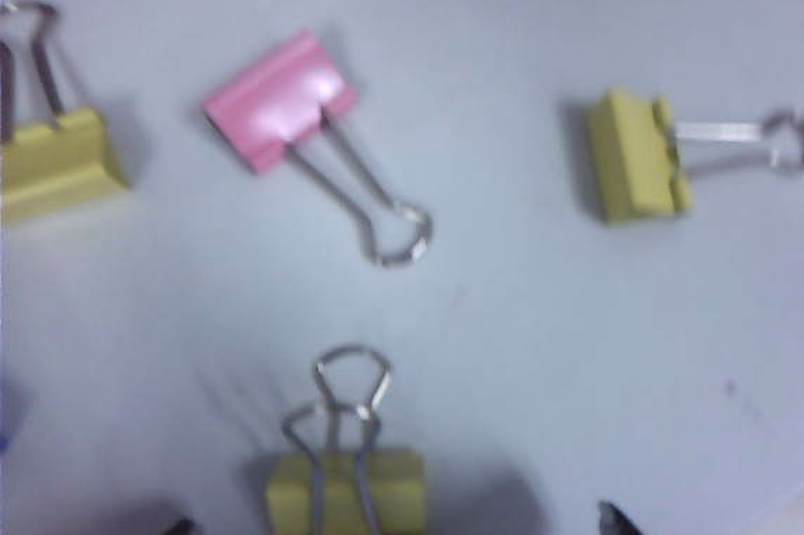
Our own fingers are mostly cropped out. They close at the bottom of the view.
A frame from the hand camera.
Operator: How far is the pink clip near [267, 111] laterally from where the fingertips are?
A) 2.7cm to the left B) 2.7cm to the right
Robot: A
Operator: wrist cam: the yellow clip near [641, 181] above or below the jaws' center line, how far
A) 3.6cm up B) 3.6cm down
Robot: A
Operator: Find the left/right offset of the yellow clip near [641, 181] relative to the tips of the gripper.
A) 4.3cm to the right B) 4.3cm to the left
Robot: A
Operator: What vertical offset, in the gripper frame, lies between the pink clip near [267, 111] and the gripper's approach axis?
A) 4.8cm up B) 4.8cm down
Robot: A
